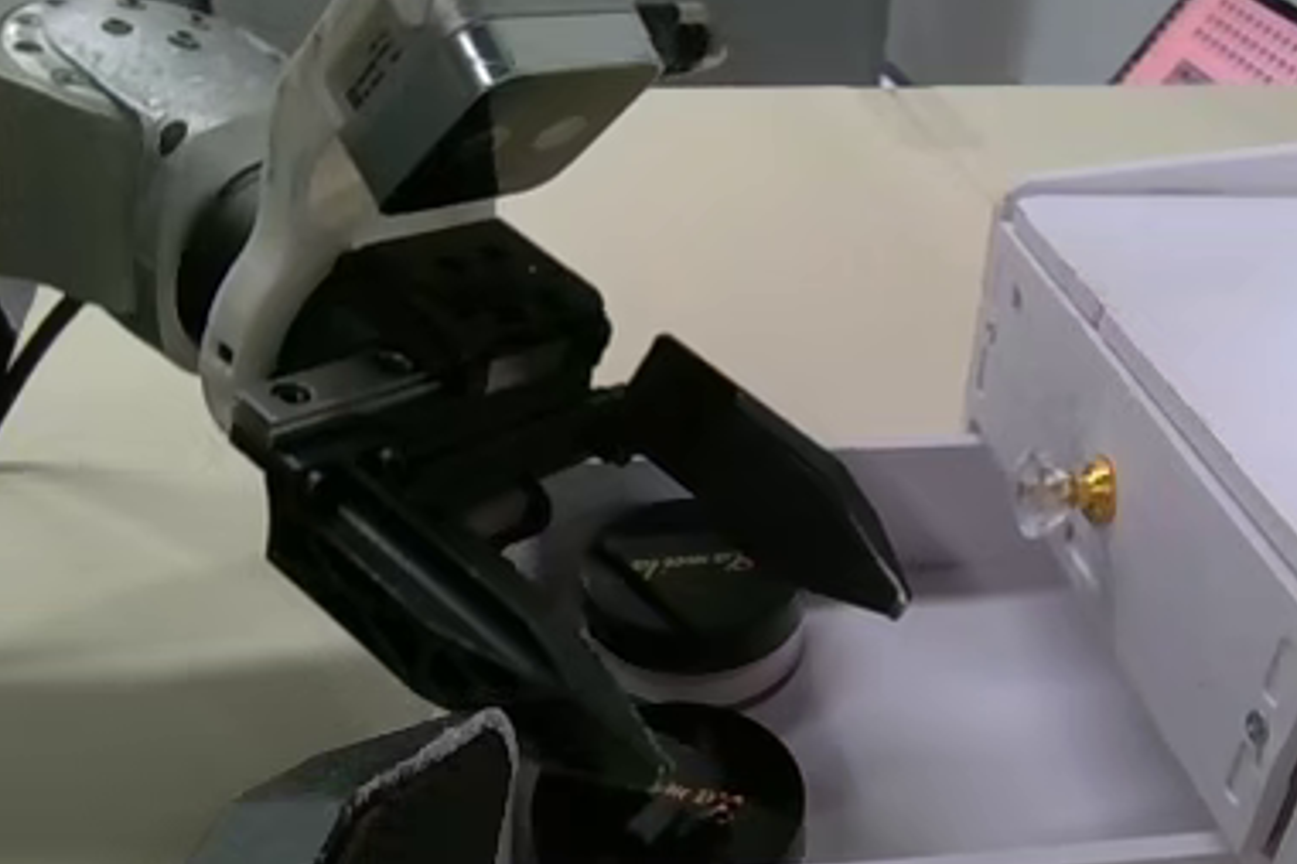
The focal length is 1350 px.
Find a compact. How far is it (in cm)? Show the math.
Pixel: (687, 619)
Endpoints: (594, 539), (772, 692)
Size in pixels = √((772 - 594)² + (692 - 539)²) = 235 px
Physical size ≈ 5.5 cm
Depth = focal length × physical size / size in pixels = 1350 × 5.5 / 235 = 31.6 cm
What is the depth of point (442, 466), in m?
0.238
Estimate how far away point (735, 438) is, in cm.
27.4
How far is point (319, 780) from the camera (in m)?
0.076
